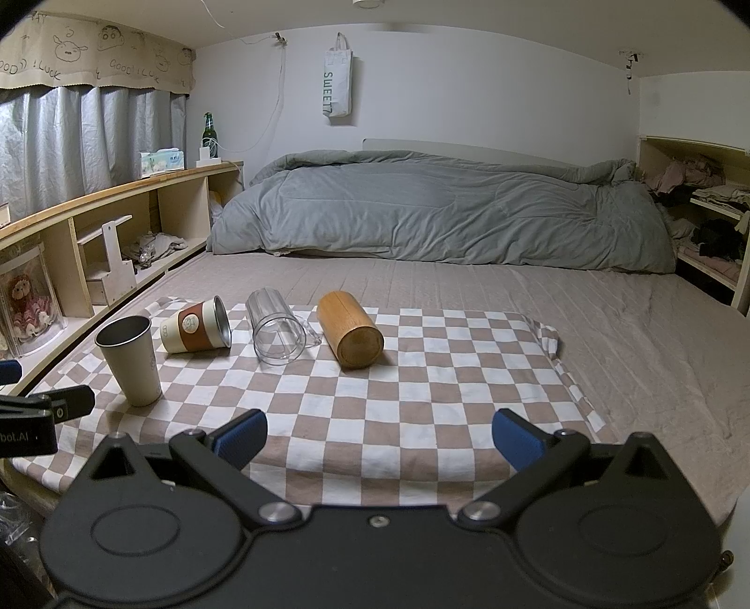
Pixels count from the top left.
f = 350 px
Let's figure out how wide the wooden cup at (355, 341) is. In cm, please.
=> Roughly 6.8 cm.
